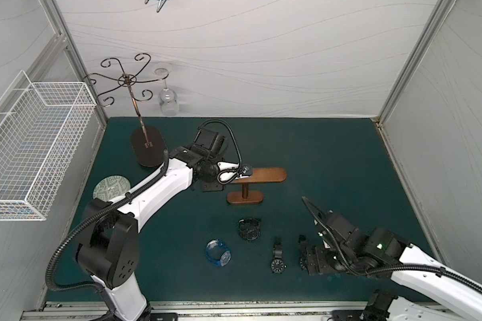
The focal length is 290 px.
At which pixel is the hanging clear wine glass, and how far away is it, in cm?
(168, 98), 99.6 cm
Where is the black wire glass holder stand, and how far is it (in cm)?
(149, 143), 113.4 cm
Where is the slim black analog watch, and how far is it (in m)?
(277, 266), 0.842 m
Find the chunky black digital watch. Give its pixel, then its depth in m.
(249, 228), 0.877 m
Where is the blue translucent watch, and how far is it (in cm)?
(216, 251), 88.0 cm
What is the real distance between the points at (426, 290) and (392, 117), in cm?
88.6
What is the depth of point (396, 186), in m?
1.052
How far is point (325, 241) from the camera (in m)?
0.618
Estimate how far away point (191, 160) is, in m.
0.630
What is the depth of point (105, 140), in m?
1.171
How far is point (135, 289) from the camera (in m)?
0.598
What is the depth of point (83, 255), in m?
0.481
